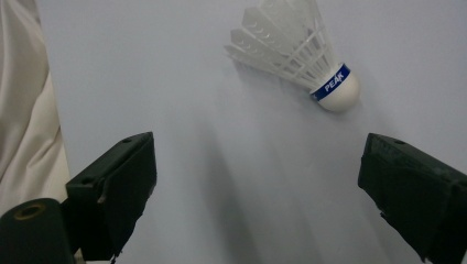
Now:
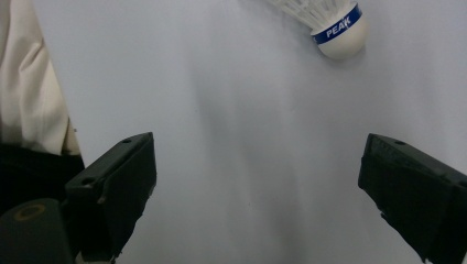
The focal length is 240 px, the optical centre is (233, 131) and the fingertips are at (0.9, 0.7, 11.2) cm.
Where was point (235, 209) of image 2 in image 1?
out of view
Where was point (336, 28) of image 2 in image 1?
[332, 82]
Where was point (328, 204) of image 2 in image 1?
out of view
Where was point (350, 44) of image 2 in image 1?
[347, 95]
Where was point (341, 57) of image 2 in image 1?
[341, 109]
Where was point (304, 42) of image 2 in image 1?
[305, 103]
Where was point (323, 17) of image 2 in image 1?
[319, 75]
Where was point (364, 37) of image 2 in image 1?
[357, 89]
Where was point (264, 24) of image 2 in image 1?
[266, 92]
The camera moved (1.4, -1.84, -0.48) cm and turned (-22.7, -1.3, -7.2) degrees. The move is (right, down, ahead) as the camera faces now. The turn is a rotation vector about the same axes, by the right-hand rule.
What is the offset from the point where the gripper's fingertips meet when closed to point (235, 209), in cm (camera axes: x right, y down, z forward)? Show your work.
Match in image 1: out of view, so can't triangulate
Estimated depth ≈ 16.3 cm
Right of the camera = (x - centre x) × depth / focal length = (235 - 233) × 16.3 / 240 = 0.1 cm
Down from the camera = (y - centre y) × depth / focal length = (209 - 131) × 16.3 / 240 = 5.3 cm
From the fingertips = (right, down, depth) - fingertips = (0.1, 5.3, 16.3) - (0.9, 0.7, 11.2) = (-0.8, 4.6, 5.1) cm
Would the fingertips close on that exact spot? no
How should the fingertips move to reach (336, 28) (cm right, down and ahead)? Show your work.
Match in image 1: (332, 82)
Lens distortion: small
Without the rotation = (332, 82) rotated by (22.7, 1.3, 7.2) degrees = (369, -16)
Disparity in y = -16 - 28 = -44 px
Pixels from centre = -16 - 131 = -147 px
Depth = (focal length × move down - pixels from centre × move ahead) / disparity = (240 × (-1.84) - (-147) × (-0.48)) / (-44) = (-441.6 - 70.56) / (-44) = -512.16 / (-44) = 11.6 cm
Right of the camera = (x - centre x) × depth / focal length = (336 - 233) × 11.6 / 240 = 5.0 cm
Down from the camera = (y - centre y) × depth / focal length = (28 - 131) × 11.6 / 240 = -5.0 cm
From the fingertips = (right, down, depth) - fingertips = (5.0, -5.0, 11.6) - (0.9, 0.7, 11.2) = (4.1, -5.7, 0.4) cm
Would the fingertips close on that exact spot? no
